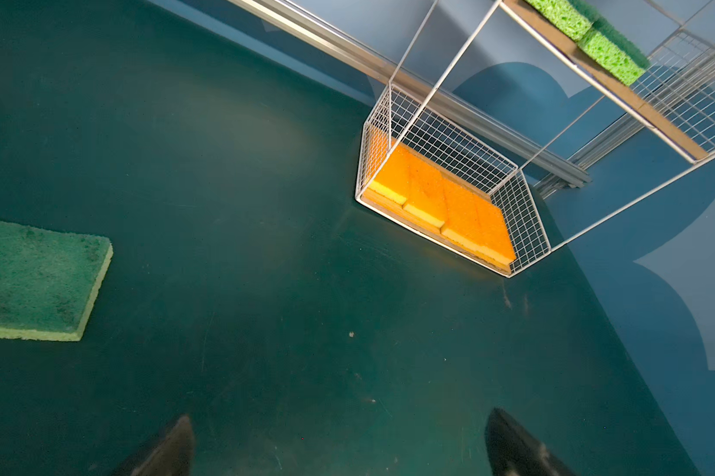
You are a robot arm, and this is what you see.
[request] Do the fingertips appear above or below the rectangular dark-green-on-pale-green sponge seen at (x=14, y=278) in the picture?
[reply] Below
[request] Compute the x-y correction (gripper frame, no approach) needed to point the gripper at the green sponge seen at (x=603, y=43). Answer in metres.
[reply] 0.223 metres to the right, 0.118 metres up
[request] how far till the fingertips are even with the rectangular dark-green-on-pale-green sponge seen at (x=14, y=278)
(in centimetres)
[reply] 9.4 centimetres
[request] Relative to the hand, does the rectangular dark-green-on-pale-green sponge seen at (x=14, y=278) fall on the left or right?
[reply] Left
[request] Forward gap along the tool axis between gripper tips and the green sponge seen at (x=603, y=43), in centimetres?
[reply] 22.9 centimetres
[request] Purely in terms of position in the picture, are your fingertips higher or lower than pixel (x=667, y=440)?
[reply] Higher
